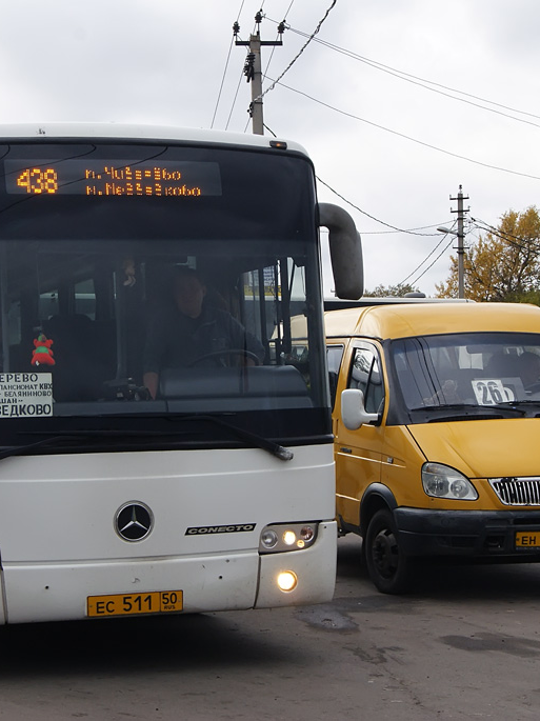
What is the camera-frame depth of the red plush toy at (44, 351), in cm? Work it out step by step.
Opposite edges: (41, 332), (41, 365)
Real size across the view ≈ 17.7 cm
Apparent size = 365 − 332 = 33 px
Focal length ≈ 1290 px
Distance from the camera = focal length × real size / apparent size = 1290 × 17.7 / 33 = 691.9 cm
